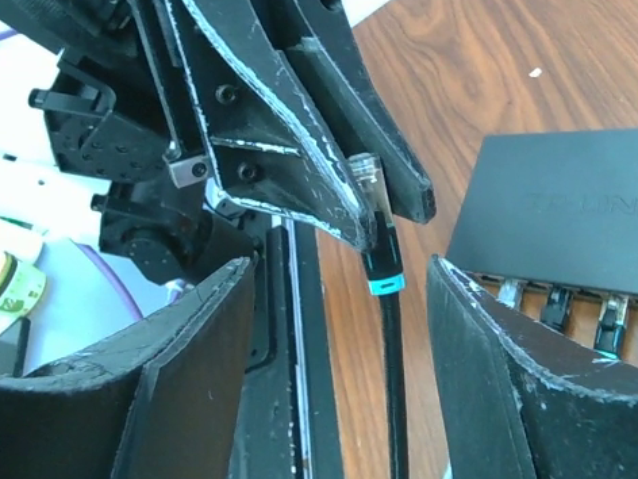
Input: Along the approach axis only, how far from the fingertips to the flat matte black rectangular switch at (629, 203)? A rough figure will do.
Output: Along the tool axis, the flat matte black rectangular switch at (629, 203) sits beyond the tool tip by 99 mm.
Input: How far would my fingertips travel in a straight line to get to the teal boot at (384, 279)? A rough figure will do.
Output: From the fingertips, the distance to the teal boot at (384, 279) comes to 19 mm.
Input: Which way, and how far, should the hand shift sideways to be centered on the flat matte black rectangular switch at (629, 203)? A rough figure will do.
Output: Measured sideways from the fingers, the position of the flat matte black rectangular switch at (629, 203) is 154 mm right.
